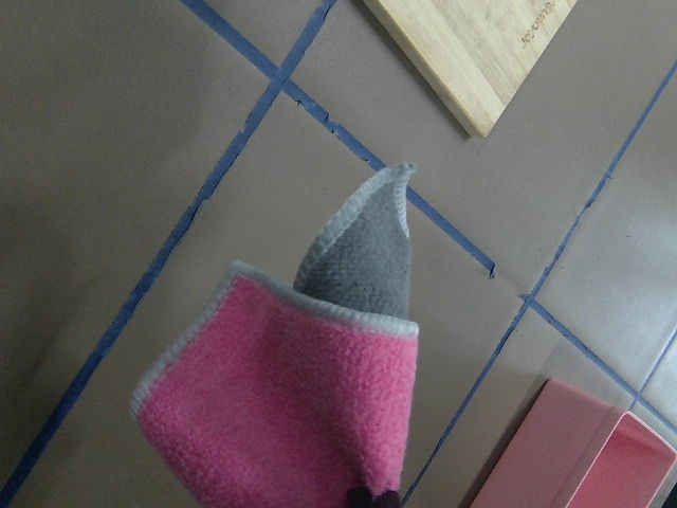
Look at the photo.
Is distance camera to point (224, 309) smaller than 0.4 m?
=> Yep.
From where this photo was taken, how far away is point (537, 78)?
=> Approximately 0.480 m.
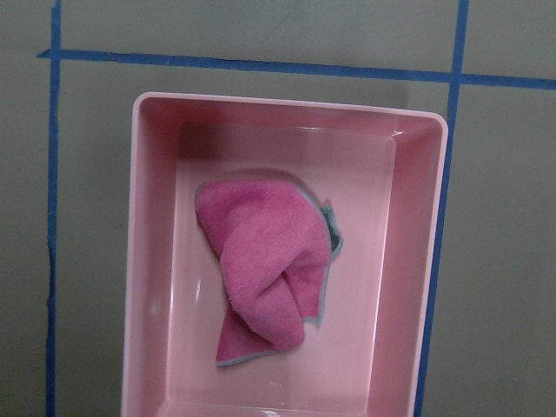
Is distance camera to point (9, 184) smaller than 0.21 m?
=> Nope.
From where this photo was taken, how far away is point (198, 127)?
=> Approximately 0.409 m.
